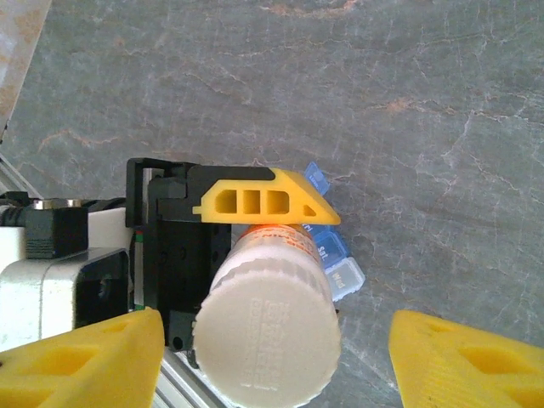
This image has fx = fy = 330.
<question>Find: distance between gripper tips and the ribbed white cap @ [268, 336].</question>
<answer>1.2 cm</answer>
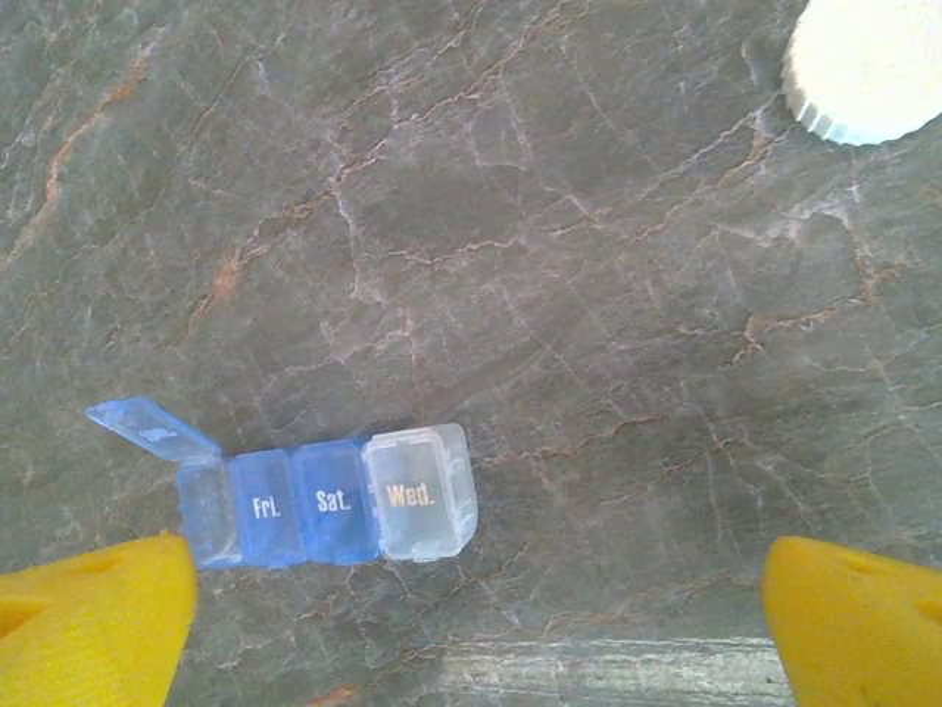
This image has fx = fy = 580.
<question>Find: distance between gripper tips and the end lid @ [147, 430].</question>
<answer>15.2 cm</answer>
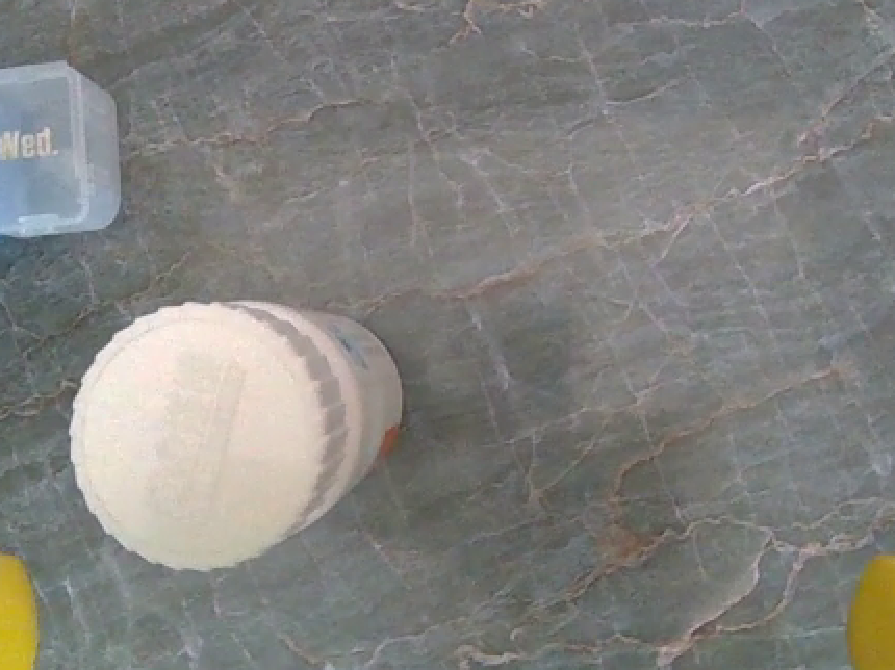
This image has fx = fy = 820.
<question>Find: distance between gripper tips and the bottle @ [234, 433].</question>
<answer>4.4 cm</answer>
